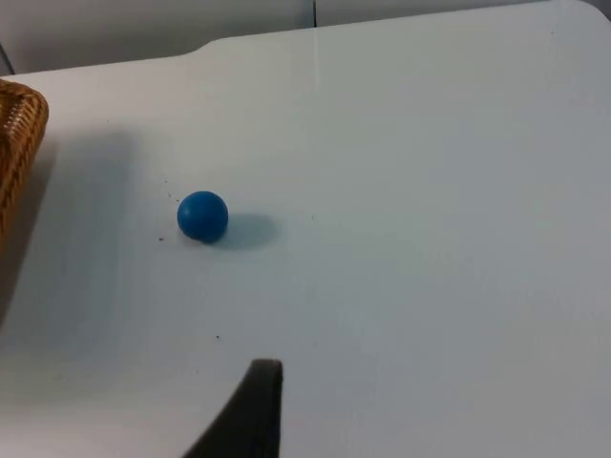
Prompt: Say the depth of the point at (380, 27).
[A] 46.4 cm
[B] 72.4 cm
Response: B

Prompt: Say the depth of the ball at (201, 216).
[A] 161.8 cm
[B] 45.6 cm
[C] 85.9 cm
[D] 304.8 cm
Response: B

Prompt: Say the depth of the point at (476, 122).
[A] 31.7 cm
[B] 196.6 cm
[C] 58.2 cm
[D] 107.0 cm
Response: C

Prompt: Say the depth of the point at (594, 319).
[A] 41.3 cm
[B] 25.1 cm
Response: A

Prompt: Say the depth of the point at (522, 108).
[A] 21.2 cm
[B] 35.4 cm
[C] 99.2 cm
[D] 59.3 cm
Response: D

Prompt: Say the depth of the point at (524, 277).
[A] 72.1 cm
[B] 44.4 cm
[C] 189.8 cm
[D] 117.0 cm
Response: B

